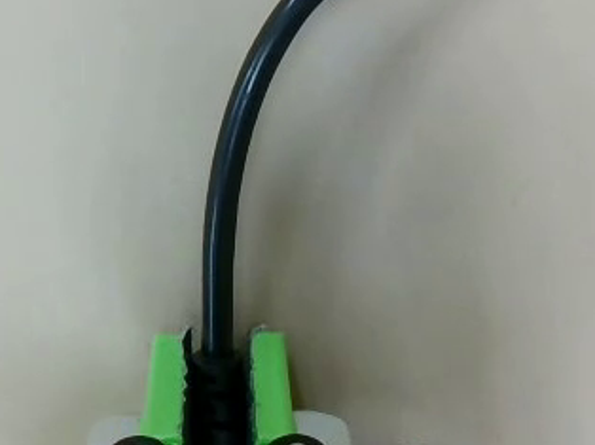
Operator: distance camera the spot at pixel (x=110, y=283)
(A) 274mm
(B) 159mm
Robot: B
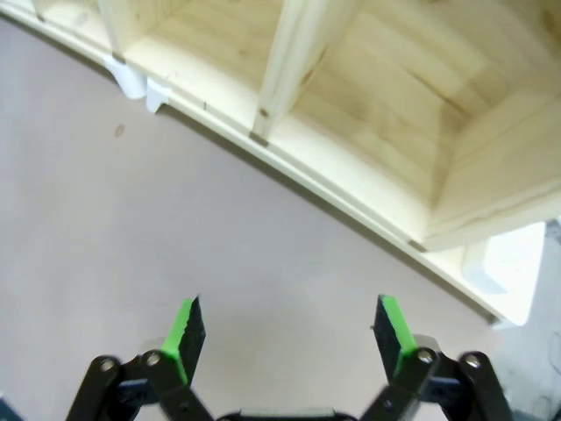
Operator: distance camera the spot at pixel (x=264, y=272)
(A) 325mm
(B) 709mm
(C) 480mm
(D) 220mm
Robot: A
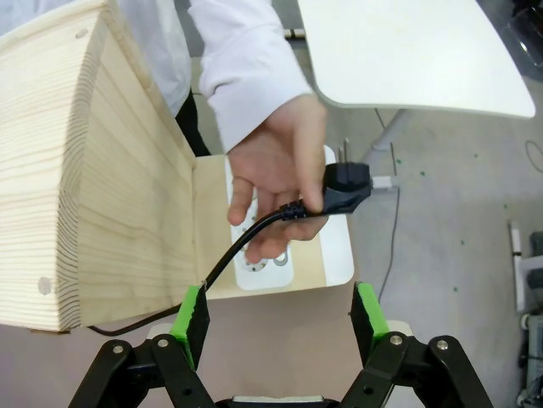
Operator: distance camera the spot at pixel (x=14, y=194)
(A) 67mm
(B) 40mm
(C) 23mm
(D) 113mm
Robot: D
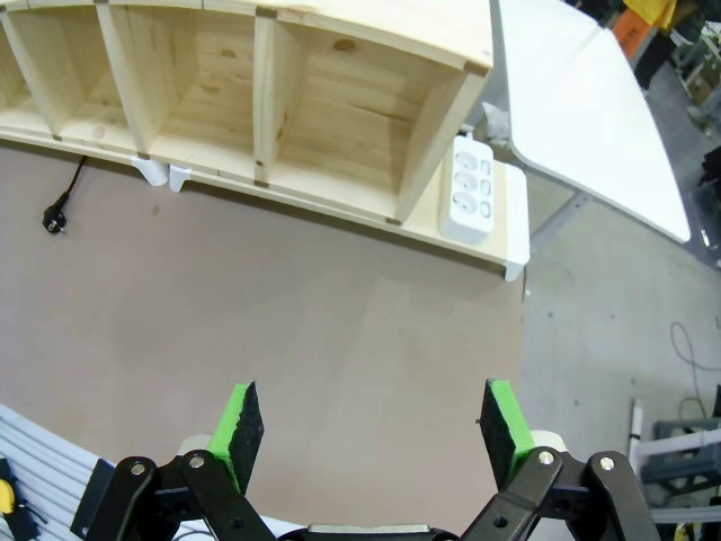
Operator: distance camera the spot at pixel (x=686, y=200)
(A) 5642mm
(B) 8590mm
(C) 3706mm
(D) 2434mm
Robot: D
